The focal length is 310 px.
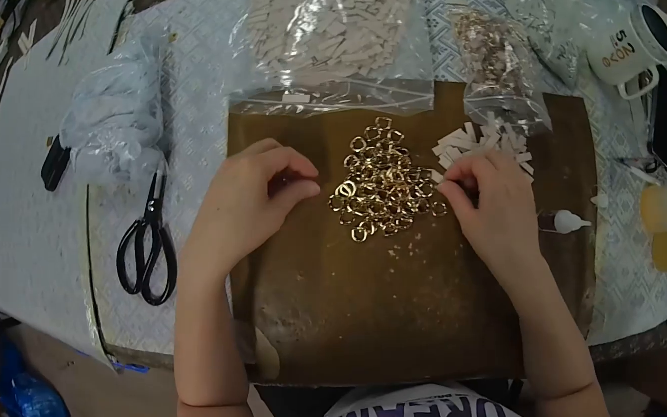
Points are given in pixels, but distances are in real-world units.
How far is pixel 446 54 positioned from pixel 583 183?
23.8cm

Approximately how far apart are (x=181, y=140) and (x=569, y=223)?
44.8cm

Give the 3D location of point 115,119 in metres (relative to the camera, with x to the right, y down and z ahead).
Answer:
(-0.257, -0.107, 0.283)

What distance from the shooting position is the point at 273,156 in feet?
0.831

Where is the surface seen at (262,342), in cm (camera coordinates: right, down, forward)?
(-8.3, 15.1, 32.0)

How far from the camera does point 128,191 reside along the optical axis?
0.351 metres

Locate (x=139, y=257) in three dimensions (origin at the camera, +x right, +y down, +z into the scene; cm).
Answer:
(-25.8, 5.9, 34.2)

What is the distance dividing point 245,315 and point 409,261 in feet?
0.635

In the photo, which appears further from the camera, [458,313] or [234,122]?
[234,122]

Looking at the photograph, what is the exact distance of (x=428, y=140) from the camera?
1.017 feet

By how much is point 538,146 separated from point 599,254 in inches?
6.90

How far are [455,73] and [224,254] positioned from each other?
314 mm

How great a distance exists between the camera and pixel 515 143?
11.66 inches

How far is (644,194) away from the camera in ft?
0.938

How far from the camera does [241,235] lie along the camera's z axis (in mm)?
234

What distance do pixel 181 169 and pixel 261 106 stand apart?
4.94 inches

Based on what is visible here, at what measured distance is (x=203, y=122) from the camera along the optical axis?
34.2 centimetres

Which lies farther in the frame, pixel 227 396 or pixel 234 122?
pixel 234 122

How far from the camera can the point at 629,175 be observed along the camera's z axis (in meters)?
0.289

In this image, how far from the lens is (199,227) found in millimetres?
234

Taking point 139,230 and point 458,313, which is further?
point 139,230
